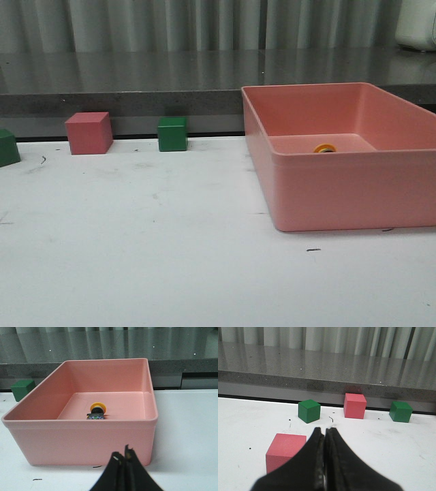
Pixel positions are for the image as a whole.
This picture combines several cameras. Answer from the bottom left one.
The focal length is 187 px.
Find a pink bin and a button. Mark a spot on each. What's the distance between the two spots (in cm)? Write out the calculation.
Pink bin: pixel (87, 441), depth ~ 29.6 cm
Button: pixel (97, 411), depth ~ 42.9 cm
Offset in the image plane ~ 5.0 cm
Depth offset = 42.9 - 29.6 = 13.3 cm
Total distance = sqrt(offset in the image plane**2 + depth offset**2) = sqrt(5.0**2 + 13.3**2) = 14.2 cm
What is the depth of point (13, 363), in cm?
58.4
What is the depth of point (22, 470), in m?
0.332
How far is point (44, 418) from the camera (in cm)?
40.9
